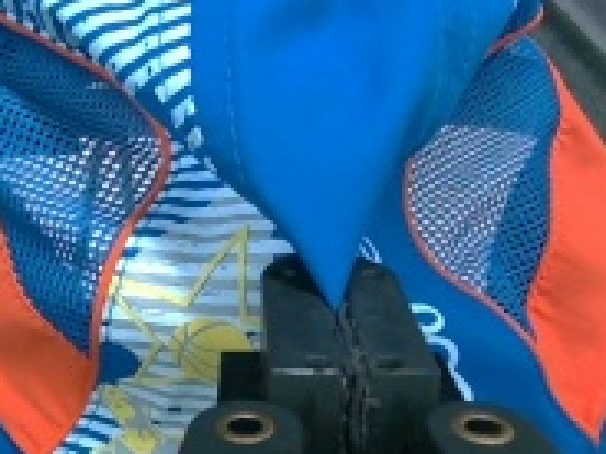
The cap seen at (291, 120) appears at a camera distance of 108 mm.
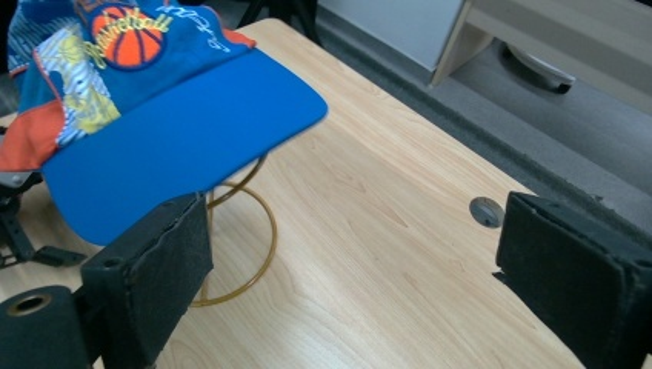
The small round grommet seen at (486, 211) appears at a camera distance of 454 mm.
